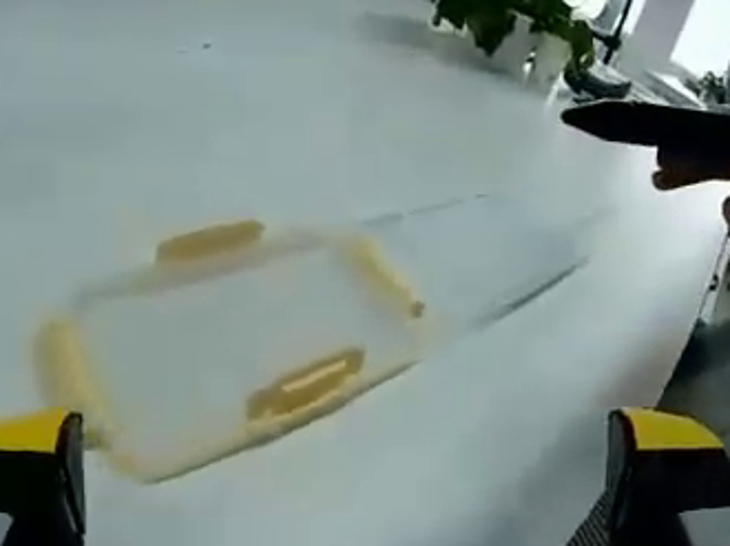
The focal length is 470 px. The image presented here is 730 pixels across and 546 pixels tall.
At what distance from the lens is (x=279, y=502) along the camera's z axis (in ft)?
0.573

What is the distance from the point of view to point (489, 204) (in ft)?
1.339

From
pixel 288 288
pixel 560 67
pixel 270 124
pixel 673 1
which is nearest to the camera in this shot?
pixel 288 288

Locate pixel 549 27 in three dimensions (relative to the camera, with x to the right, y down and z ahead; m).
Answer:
(0.351, -0.448, 0.741)

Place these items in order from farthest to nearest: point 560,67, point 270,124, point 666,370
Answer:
point 560,67
point 270,124
point 666,370

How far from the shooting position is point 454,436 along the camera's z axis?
223 millimetres

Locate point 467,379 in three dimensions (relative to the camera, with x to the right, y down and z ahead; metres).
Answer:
(0.056, 0.060, 0.253)

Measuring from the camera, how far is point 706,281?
17.56 inches

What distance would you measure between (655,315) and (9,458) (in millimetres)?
437

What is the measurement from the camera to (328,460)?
0.196m

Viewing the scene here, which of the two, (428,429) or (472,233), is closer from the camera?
(428,429)

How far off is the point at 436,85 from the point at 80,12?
1.786ft

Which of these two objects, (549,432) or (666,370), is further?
(666,370)

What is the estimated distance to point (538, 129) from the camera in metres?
0.624

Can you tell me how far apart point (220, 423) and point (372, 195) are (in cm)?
22.4

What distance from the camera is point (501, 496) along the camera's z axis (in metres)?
0.203

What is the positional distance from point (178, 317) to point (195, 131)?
0.197 metres

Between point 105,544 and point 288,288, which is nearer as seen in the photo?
point 105,544

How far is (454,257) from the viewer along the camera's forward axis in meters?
0.334

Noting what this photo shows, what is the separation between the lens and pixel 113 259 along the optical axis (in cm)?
23.7

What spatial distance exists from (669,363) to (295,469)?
29.7 centimetres

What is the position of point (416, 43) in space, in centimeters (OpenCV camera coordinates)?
(10.0, -43.2, 80.8)

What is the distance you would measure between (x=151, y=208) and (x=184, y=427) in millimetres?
153
